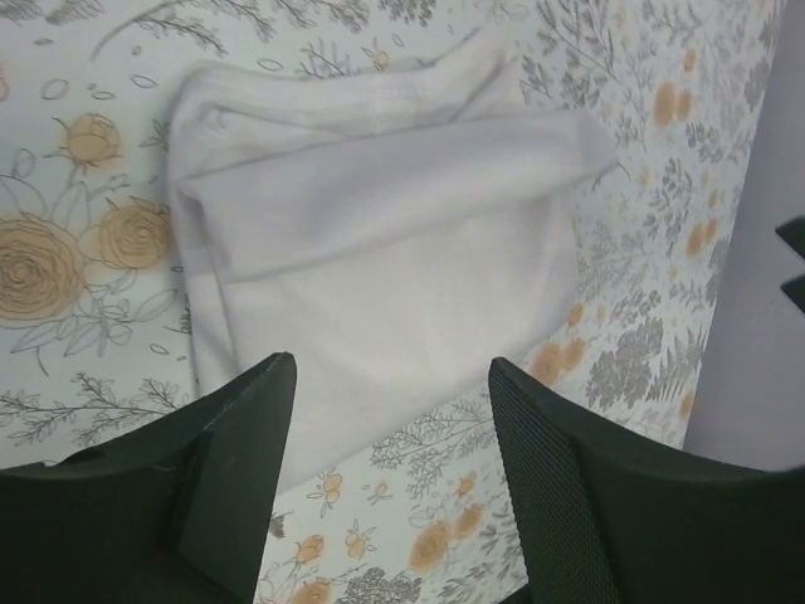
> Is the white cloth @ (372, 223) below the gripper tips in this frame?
no
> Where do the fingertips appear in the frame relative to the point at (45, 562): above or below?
above
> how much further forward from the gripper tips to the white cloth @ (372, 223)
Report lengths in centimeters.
approximately 9 cm
